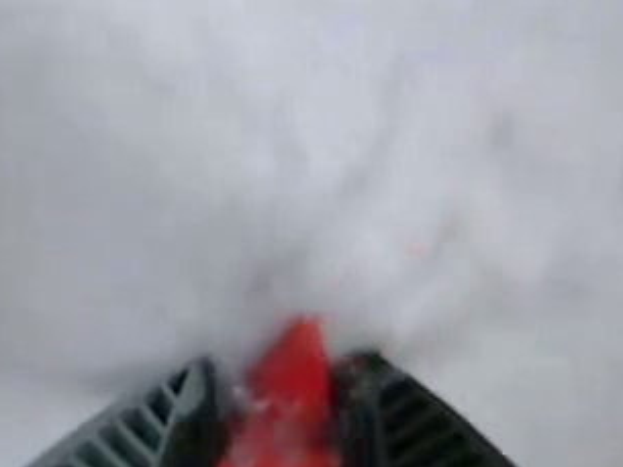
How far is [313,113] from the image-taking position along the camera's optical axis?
114mm

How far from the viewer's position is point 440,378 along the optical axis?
13.6cm

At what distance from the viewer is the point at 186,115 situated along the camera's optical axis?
0.113 m

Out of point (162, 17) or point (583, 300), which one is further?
point (583, 300)

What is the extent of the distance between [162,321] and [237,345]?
0.011 metres

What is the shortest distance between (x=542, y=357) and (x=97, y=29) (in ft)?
0.255

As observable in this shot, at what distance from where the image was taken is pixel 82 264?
0.124 m

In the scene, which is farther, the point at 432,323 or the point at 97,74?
the point at 432,323

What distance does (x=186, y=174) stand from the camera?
0.117 meters

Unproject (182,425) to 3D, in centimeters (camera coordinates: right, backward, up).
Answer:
(-1.6, -11.1, -2.3)

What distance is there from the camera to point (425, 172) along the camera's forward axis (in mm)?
119

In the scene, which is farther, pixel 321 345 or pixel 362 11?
pixel 321 345

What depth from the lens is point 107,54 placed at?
4.27 inches

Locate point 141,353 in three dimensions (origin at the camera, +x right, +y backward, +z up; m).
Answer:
(-0.024, -0.132, -0.017)

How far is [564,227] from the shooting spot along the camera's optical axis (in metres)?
0.124

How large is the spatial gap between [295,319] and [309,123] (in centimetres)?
3.0

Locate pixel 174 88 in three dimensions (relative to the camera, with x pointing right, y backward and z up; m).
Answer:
(-0.017, -0.111, 0.018)

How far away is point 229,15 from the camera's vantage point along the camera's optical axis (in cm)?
10.7

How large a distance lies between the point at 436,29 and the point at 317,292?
0.129 feet
